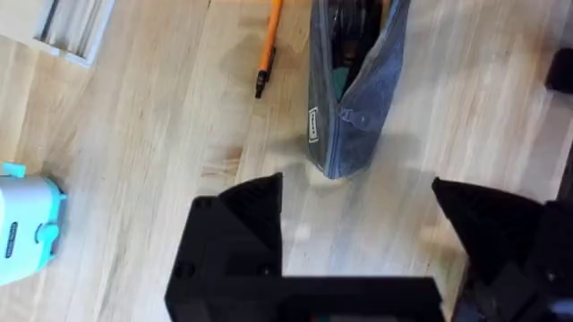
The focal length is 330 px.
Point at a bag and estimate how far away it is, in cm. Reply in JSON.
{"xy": [349, 106], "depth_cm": 30.7}
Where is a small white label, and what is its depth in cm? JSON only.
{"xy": [313, 131], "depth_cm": 36.0}
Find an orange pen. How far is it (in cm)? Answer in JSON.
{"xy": [267, 58], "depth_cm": 40.3}
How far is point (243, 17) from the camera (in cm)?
41.6
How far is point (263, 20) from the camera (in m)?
0.412
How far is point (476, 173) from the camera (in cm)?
37.1
